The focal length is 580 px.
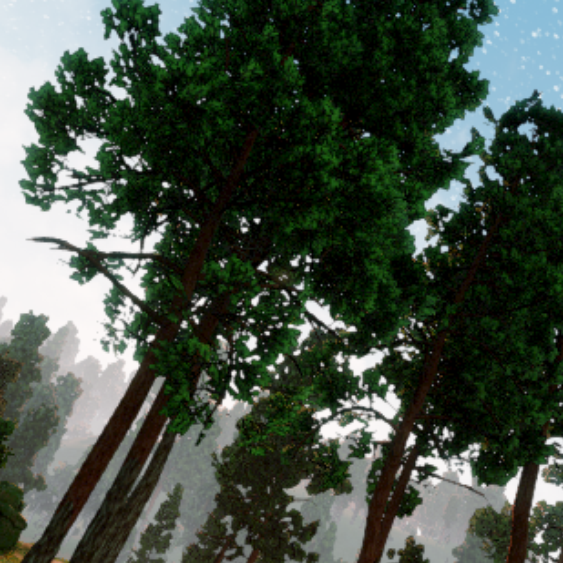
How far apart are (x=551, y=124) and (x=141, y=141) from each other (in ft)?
69.1

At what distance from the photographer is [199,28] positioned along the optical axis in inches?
508

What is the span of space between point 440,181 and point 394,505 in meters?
19.0

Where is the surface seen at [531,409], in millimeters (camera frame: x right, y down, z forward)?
(8903, 4462, 20452)

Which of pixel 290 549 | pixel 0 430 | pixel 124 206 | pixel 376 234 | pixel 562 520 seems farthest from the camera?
pixel 562 520

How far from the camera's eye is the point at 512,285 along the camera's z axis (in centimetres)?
2130

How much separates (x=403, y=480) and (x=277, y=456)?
34404mm

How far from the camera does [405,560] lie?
54.5 metres

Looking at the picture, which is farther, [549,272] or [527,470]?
[527,470]

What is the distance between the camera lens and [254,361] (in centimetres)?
1071

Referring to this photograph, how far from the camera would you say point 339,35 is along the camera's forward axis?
52.3 feet

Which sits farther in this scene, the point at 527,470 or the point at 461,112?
the point at 527,470

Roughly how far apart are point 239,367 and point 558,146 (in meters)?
20.1

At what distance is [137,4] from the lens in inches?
430

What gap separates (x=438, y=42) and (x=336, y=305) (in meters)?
9.76

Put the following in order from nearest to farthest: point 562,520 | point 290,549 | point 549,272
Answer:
point 549,272, point 290,549, point 562,520

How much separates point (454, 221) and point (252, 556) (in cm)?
5333

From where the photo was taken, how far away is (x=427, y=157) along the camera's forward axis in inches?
735

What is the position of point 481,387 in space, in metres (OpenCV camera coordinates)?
(7.73, 3.98, 22.14)

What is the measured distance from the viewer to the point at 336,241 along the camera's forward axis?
13791 mm

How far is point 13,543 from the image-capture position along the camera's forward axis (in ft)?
108

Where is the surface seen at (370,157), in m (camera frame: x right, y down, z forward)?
(1.92, -2.65, 12.18)

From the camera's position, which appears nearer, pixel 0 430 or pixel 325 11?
pixel 325 11
